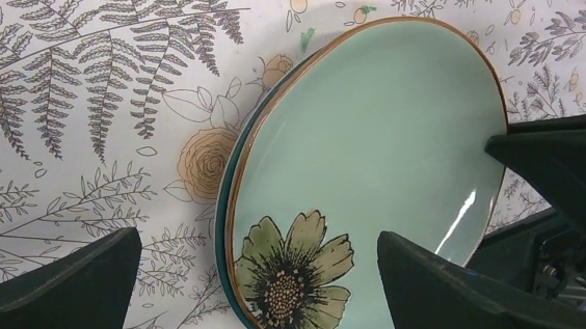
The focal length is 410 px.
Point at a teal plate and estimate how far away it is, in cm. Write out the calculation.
Location: (365, 146)
Edge pixels: (236, 312), (485, 59)
Size in the image = sqrt((485 - 236)^2 + (312 - 59)^2) = 355 px
Actual size ≈ 19.6 cm
Distance from the camera = focal length * actual size / size in the image = 410 * 19.6 / 355 = 22.6 cm
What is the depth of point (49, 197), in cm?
18.0
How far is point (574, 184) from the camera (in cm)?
22.7
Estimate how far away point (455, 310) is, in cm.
9.0
